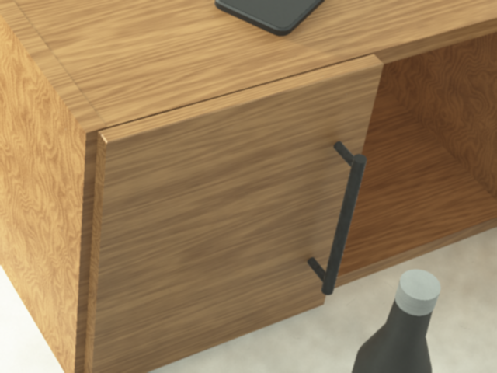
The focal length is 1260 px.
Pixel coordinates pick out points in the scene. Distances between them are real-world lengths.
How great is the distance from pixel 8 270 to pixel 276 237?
10.29 inches

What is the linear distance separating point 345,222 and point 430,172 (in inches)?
11.92

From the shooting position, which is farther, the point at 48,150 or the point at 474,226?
the point at 474,226

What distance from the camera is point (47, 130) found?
3.151ft

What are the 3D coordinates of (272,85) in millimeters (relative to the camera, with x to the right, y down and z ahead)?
(19, -77, 959)

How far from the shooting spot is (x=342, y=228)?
105.8 cm

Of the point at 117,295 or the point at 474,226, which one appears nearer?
the point at 117,295

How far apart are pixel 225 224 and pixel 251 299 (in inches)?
4.71

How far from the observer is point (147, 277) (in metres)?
1.02

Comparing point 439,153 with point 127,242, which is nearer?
point 127,242

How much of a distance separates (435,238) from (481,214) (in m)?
0.07

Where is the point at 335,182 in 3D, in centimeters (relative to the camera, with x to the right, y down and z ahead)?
(7.4, -0.4, 106.9)

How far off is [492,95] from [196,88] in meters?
0.43

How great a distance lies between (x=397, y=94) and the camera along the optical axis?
55.57 inches

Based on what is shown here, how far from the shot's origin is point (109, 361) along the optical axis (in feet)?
3.50

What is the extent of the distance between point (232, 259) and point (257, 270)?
0.128ft

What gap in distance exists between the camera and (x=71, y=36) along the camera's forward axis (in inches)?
38.23

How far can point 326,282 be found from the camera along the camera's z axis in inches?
43.51

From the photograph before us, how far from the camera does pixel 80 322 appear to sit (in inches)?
40.68

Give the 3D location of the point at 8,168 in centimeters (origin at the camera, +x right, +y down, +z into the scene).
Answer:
(-20.4, -1.6, 107.3)

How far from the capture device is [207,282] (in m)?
1.07
